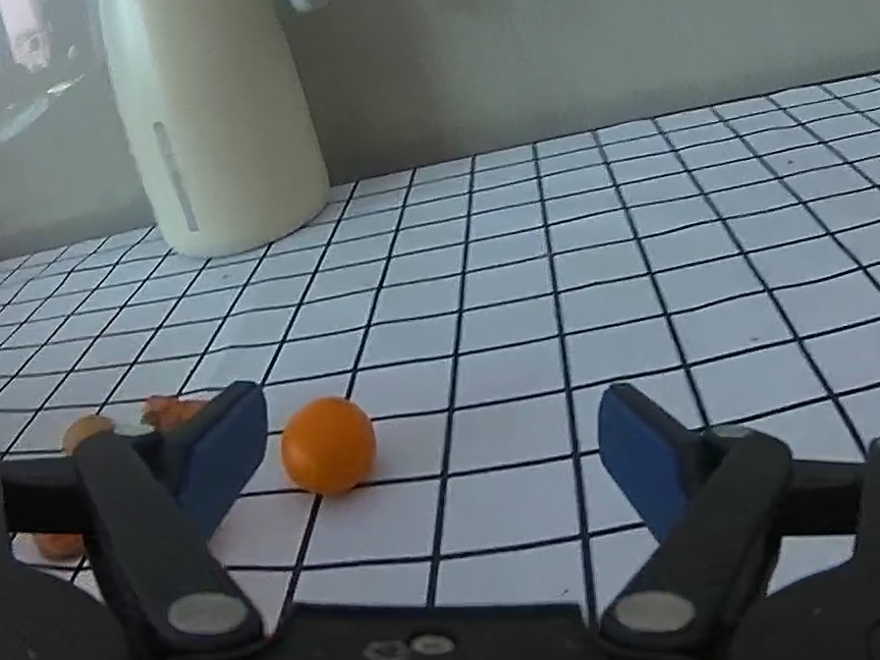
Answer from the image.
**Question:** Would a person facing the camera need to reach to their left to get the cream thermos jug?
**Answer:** no

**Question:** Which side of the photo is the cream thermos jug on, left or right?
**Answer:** left

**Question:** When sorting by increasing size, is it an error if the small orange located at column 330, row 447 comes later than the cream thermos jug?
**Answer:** yes

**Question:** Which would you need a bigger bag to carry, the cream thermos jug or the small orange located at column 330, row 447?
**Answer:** the cream thermos jug

